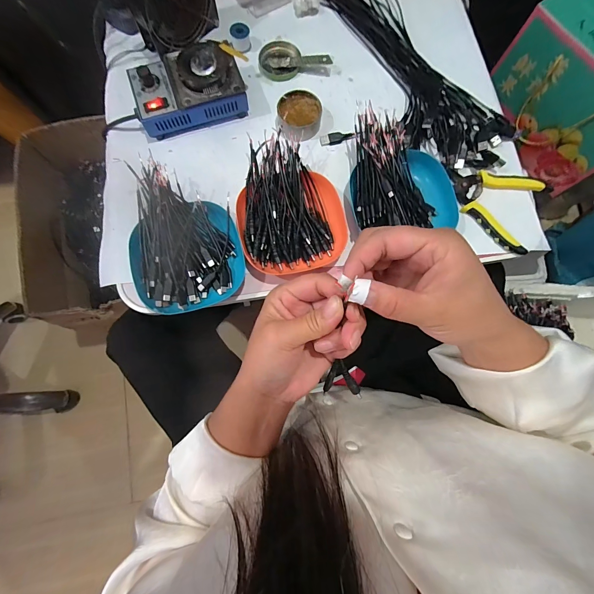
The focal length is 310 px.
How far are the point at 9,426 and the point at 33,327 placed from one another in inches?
10.57

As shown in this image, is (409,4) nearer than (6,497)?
Yes

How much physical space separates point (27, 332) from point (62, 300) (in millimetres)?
297

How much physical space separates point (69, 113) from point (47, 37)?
270 millimetres

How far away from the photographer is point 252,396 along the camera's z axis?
9.89 inches

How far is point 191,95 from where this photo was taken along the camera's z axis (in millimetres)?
424

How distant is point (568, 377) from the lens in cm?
23.3

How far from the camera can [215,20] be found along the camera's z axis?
49.3 centimetres

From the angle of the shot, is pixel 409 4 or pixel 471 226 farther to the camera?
pixel 409 4

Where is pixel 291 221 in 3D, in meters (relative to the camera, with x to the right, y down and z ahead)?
(-0.008, -0.102, 0.414)

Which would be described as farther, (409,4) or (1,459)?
(1,459)

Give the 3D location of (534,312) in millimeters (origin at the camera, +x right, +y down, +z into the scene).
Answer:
(457, 31, 592)

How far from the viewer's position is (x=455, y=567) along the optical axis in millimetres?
172

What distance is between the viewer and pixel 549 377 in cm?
23.1

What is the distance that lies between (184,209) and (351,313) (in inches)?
11.22

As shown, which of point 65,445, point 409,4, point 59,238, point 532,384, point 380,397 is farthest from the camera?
point 65,445

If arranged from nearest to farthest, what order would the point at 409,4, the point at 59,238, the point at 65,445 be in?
the point at 409,4, the point at 59,238, the point at 65,445

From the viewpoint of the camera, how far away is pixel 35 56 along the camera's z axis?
624 millimetres

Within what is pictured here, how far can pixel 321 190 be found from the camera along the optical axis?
42.7 cm

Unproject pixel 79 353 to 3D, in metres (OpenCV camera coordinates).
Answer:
(-0.633, 0.163, 0.895)

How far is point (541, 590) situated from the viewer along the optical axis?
0.149m

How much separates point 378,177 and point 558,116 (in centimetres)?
55.9

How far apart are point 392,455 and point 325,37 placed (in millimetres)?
605
